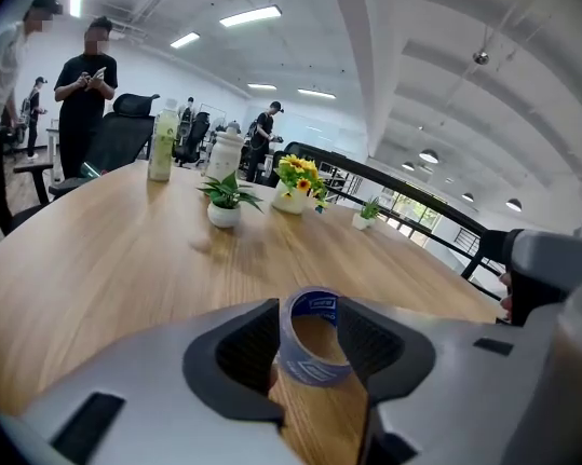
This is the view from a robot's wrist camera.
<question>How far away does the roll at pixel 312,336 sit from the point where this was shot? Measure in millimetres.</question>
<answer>165 millimeters</answer>
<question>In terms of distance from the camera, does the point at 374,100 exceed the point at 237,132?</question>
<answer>Yes</answer>
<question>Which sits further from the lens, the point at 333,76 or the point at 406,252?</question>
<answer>The point at 333,76</answer>
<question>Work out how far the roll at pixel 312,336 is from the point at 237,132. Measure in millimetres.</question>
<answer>439 millimeters</answer>
